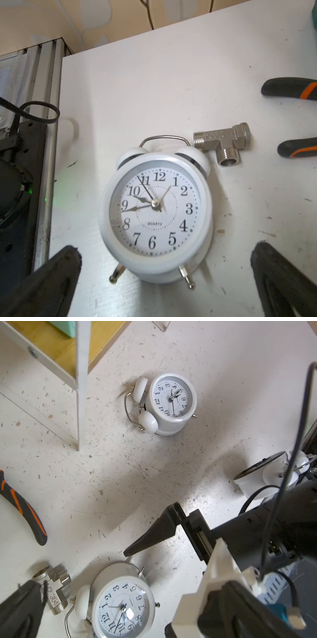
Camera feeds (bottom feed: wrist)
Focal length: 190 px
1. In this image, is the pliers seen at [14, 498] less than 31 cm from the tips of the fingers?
Yes.
